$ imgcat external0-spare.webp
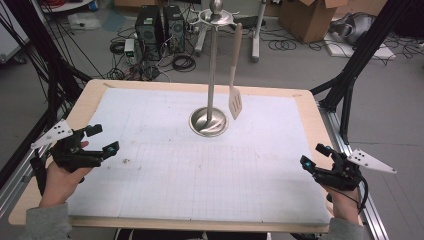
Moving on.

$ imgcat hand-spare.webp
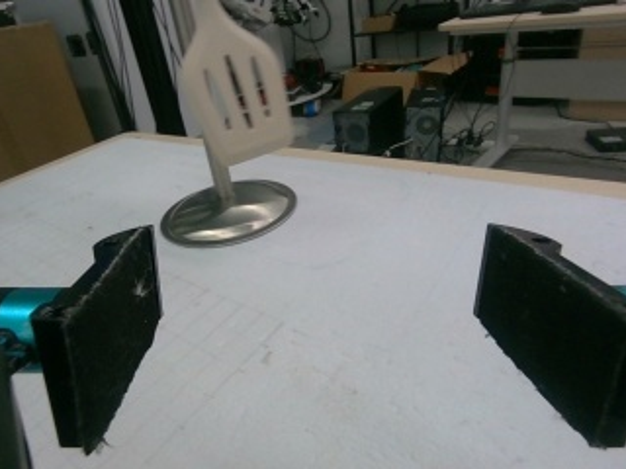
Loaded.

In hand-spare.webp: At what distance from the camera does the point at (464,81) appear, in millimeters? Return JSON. {"result_mm": 2711}
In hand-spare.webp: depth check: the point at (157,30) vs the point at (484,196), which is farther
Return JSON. {"result": "point at (157,30)"}
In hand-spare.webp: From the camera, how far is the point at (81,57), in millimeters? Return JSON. {"result_mm": 2072}
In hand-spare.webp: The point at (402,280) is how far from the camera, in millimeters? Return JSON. {"result_mm": 319}
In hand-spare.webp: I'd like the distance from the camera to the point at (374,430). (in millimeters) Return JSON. {"result_mm": 218}
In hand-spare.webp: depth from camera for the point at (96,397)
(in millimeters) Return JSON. {"result_mm": 67}
